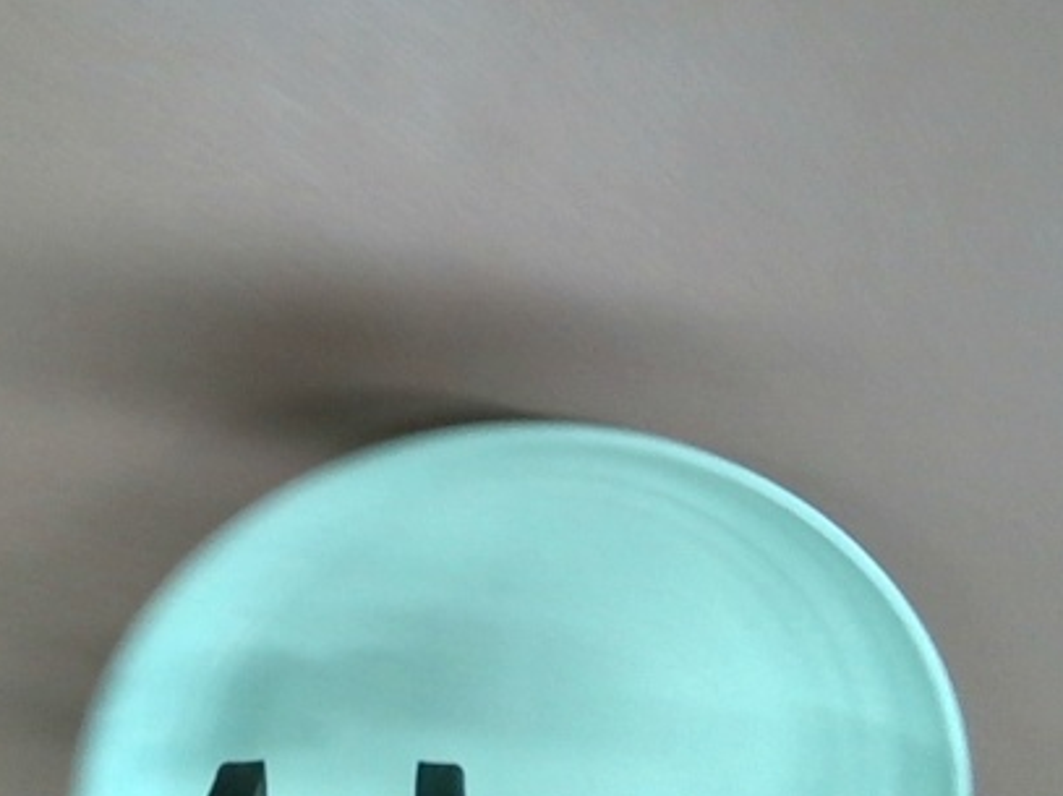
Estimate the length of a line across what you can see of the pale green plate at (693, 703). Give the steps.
True span ≈ 18.3 cm
Edges: (141, 618), (968, 774)
Span in pixels = √((968 − 141)² + (774 − 618)²) = 842 px
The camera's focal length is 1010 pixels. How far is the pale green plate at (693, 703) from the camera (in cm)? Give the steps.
Depth = focal length × true span / span in pixels = 1010 × 18.3 / 842 = 22.0 cm
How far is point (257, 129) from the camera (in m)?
0.212
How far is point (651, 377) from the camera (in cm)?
22.5
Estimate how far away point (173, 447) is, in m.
0.228
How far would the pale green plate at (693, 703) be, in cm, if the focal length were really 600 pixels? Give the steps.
Depth = focal length × true span / span in pixels = 600 × 18.3 / 842 = 13.0 cm
